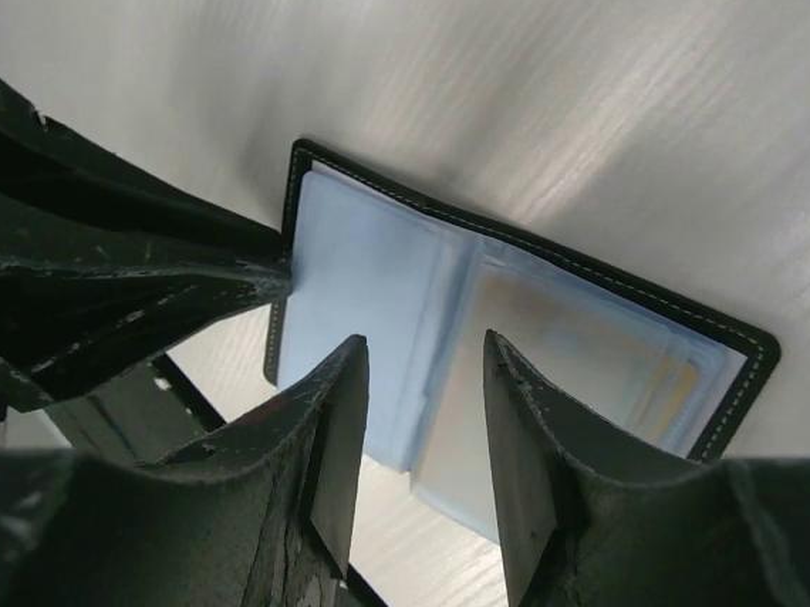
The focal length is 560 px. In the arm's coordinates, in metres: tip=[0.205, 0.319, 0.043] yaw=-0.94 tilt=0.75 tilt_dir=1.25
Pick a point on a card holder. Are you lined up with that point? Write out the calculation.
Card holder: pixel (409, 272)
Going straight down, the gripper lands at: (469, 314)
Offset right in the image ~ -0.020 m
Offset up in the image ~ 0.011 m
Image right, in the arm's axes = (cos(yaw), sin(yaw)) = (cos(-0.94), sin(-0.94)) = (0.590, -0.808)
Image up, in the arm's axes = (-sin(yaw), cos(yaw)) = (0.808, 0.590)
Move = offset right * image right + offset up * image up = -0.020 * (0.590, -0.808) + 0.011 * (0.808, 0.590) = (-0.003, 0.023) m
Goal = tip + move = (0.205, 0.319) + (-0.003, 0.023) = (0.202, 0.342) m
Distance to move = sqrt((-0.003)**2 + 0.023**2) = 0.023 m
Lined up (within 0.02 m)? 0.023 >= 0.02, so no
